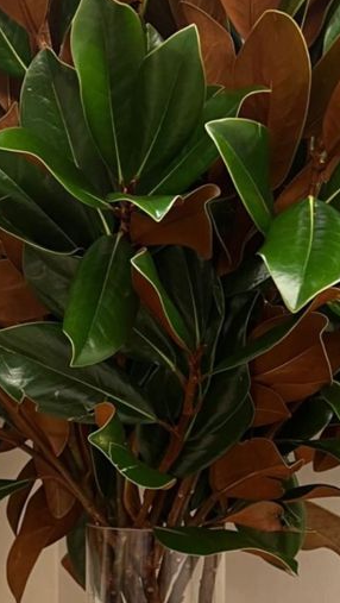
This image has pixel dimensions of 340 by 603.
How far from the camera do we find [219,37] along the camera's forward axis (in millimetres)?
774

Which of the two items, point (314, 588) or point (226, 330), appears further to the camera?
point (314, 588)

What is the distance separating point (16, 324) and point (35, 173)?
0.46ft

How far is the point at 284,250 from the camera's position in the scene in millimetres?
637

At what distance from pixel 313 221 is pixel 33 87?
208 millimetres

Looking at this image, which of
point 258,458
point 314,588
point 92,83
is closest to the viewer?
point 92,83

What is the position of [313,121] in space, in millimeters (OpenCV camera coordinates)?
(101, -126, 793)

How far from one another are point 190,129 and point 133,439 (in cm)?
26

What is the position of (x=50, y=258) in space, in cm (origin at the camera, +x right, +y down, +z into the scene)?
(-8, -3, 76)

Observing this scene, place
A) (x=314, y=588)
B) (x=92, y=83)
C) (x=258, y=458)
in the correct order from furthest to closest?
(x=314, y=588) > (x=258, y=458) > (x=92, y=83)

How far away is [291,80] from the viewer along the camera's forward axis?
74 cm

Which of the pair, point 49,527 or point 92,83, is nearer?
point 92,83

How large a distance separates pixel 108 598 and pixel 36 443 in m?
0.14

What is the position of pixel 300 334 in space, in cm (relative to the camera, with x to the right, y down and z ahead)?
(10, 2, 81)

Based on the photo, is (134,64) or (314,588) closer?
(134,64)

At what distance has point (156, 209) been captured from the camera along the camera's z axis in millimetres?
659

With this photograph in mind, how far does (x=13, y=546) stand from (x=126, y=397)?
246 mm

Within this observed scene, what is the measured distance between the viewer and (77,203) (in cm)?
77

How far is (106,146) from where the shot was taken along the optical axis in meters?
0.73

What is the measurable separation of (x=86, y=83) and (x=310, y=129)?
176 mm

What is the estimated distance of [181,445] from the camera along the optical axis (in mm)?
839

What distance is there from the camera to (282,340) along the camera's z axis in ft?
2.59

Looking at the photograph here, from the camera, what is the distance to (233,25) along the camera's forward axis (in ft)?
2.72
